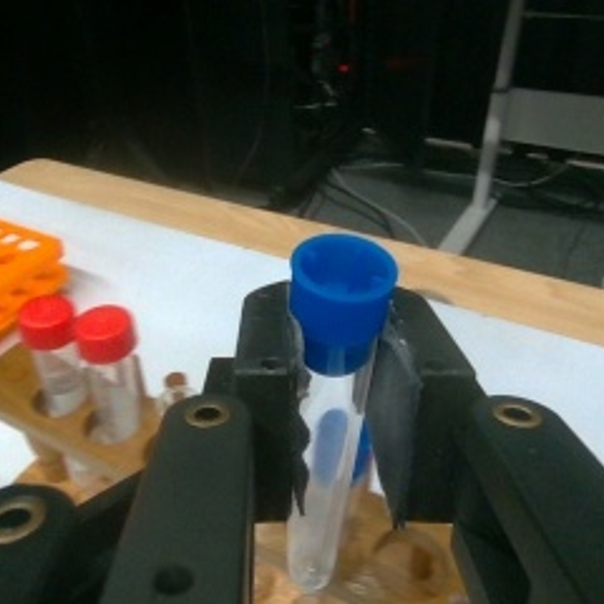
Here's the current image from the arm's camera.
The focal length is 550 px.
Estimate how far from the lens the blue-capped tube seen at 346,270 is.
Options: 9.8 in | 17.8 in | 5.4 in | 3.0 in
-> 3.0 in
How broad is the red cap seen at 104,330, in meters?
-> 0.019 m
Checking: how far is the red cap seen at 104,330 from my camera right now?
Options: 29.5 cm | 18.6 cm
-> 18.6 cm
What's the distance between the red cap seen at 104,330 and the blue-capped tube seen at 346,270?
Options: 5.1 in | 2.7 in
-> 5.1 in
